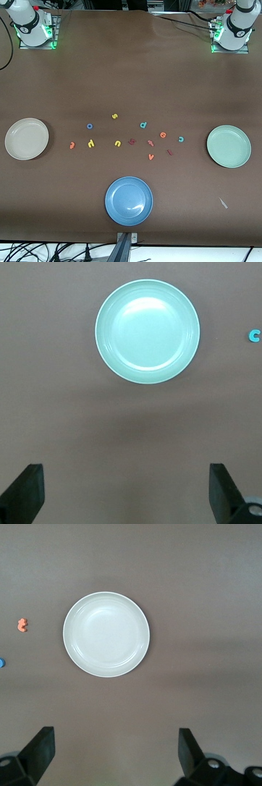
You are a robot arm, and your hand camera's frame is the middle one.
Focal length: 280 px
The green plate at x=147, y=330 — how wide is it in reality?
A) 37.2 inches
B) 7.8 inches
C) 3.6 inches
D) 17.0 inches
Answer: B) 7.8 inches
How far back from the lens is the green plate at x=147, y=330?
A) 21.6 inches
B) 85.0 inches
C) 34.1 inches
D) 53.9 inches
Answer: A) 21.6 inches
